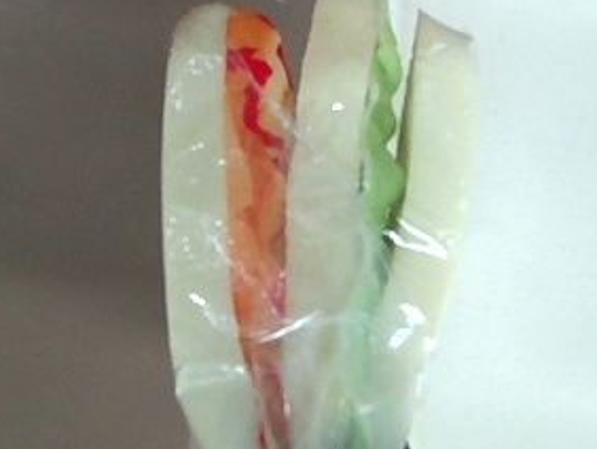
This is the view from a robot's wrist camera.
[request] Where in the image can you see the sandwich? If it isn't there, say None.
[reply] [316, 234]
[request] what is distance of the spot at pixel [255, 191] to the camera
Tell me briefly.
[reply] Looks like 12.2 centimeters.
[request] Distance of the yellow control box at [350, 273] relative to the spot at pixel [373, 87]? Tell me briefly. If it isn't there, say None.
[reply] None
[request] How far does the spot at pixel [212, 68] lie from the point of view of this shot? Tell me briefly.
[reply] It's 12.8 centimeters away.
